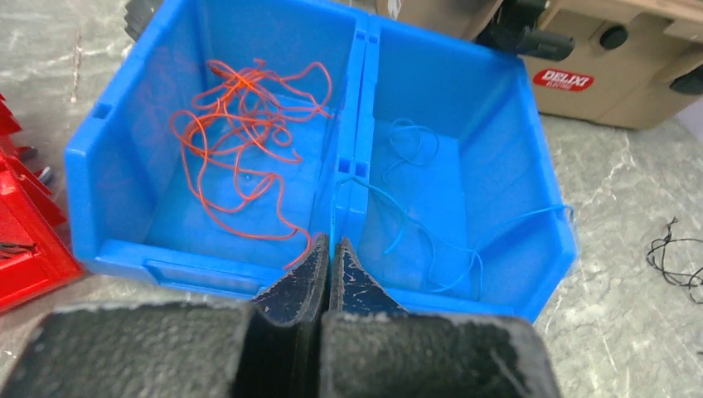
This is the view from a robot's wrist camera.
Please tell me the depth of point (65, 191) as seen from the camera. 28.2cm.
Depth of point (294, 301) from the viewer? 8.1cm.
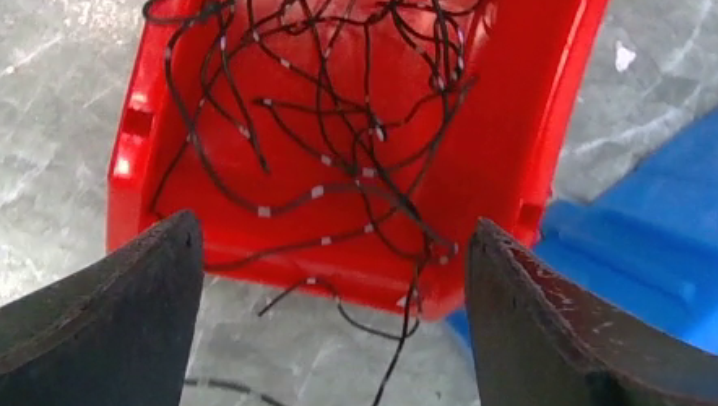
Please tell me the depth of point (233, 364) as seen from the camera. 28.2cm.
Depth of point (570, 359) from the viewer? 7.6cm.
